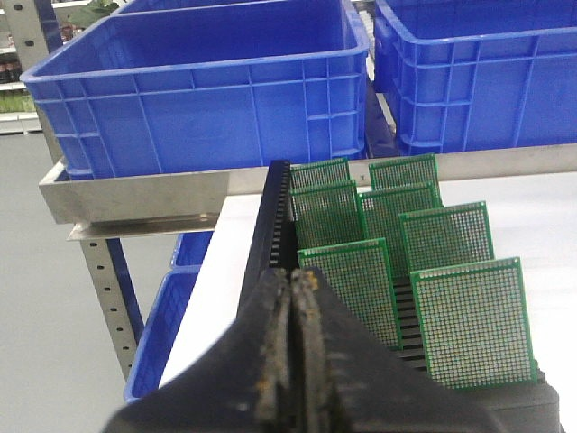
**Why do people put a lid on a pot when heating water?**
A lid keeps the heat in, so the water boils sooner.

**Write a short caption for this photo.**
Green perforated boards in a black rack

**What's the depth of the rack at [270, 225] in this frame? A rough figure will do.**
326 millimeters.

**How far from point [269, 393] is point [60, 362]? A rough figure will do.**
Just about 1653 millimeters.

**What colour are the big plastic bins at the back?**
Blue

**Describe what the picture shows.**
A gripper reaches over a white surface toward several green boards full of small holes standing in a black slotted holder, with blue plastic bins on a metal frame behind.

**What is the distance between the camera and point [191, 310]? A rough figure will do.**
Around 400 millimeters.

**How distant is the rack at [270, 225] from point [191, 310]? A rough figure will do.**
My estimate is 133 millimeters.

